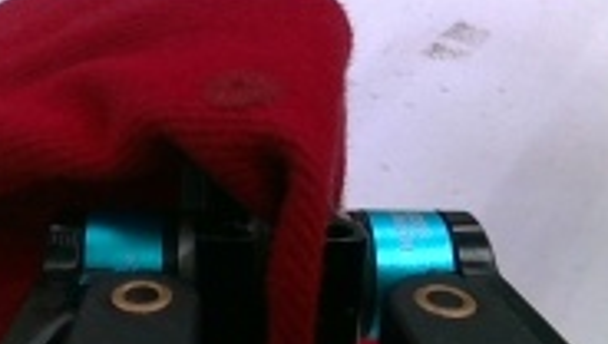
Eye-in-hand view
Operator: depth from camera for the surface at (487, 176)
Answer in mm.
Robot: 378 mm
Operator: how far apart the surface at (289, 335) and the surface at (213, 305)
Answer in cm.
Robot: 1.1 cm
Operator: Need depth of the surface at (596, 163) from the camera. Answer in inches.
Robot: 15.7 in
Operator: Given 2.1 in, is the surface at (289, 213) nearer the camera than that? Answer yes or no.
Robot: no
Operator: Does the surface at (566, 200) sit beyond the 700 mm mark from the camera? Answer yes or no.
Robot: no
